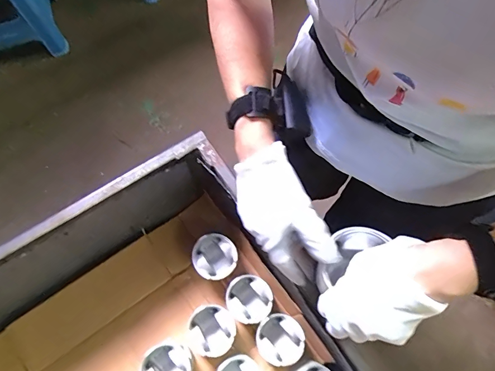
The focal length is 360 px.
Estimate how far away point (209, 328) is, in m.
0.704
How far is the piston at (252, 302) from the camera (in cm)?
75.4
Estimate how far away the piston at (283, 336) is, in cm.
73.3
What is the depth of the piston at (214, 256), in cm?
77.9
